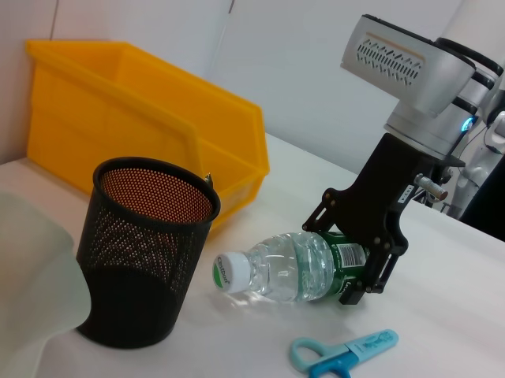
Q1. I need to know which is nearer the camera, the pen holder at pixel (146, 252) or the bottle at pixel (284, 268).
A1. The pen holder is in front.

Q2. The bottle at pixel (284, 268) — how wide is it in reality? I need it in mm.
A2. Roughly 58 mm.

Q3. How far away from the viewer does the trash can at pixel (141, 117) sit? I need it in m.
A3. Roughly 0.406 m.

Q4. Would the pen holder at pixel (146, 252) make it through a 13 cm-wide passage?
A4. Yes

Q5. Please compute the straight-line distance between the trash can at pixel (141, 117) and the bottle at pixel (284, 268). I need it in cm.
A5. Just about 17.4 cm.

